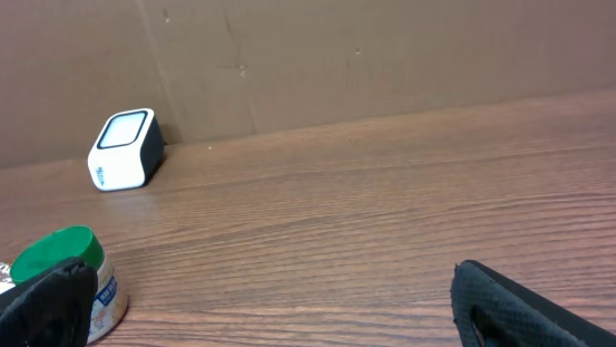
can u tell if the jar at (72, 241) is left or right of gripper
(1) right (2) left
2
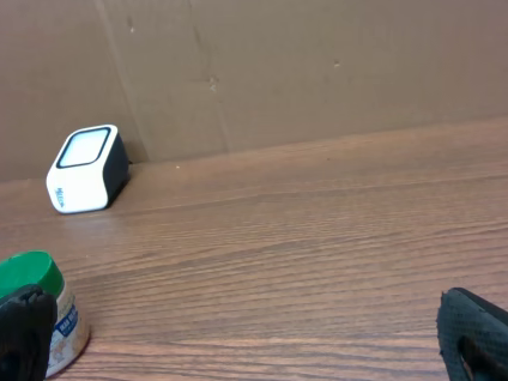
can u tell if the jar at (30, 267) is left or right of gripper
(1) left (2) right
1
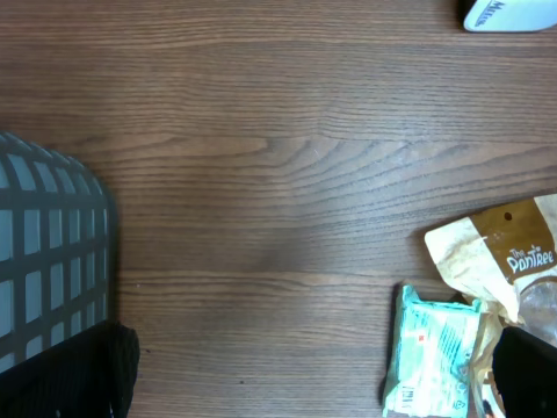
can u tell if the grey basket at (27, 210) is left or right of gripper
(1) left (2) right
1
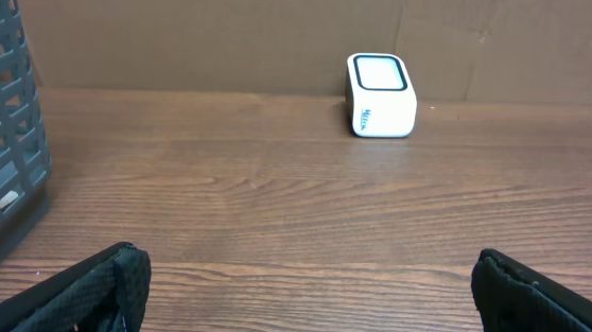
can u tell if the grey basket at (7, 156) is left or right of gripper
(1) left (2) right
1
